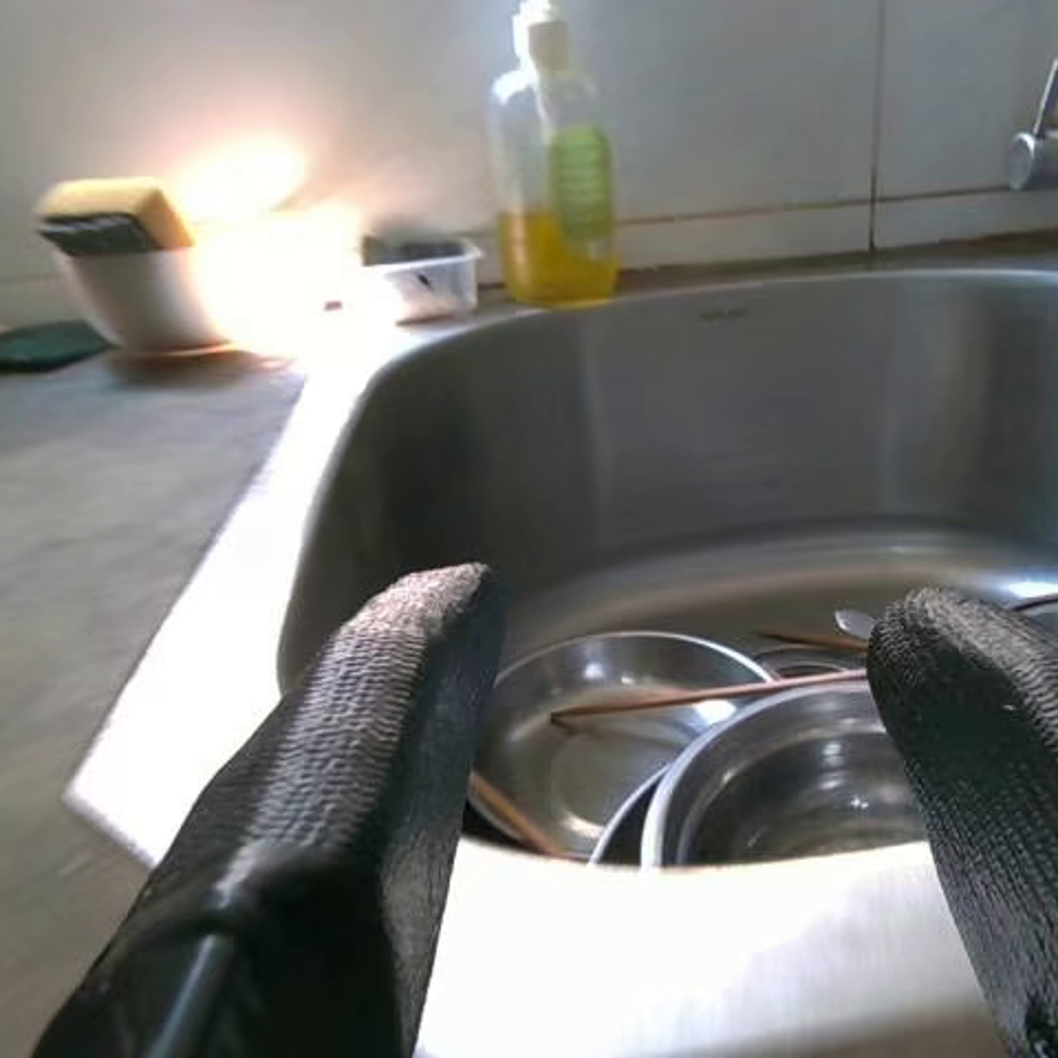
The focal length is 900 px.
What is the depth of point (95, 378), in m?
0.47
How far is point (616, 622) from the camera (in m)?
0.56
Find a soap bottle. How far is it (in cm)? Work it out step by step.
Location: (549, 142)
Edge pixels: (494, 156), (609, 149)
Apparent size = sqrt((609 - 494)^2 + (156 - 149)^2) = 115 px
Real size: about 6.6 cm
Distance = focal length * real size / apparent size = 900 * 6.6 / 115 = 51.7 cm
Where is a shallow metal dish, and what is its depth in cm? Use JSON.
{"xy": [569, 776], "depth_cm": 45.7}
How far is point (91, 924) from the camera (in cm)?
13.5
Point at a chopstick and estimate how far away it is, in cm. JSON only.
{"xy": [668, 699], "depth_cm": 47.5}
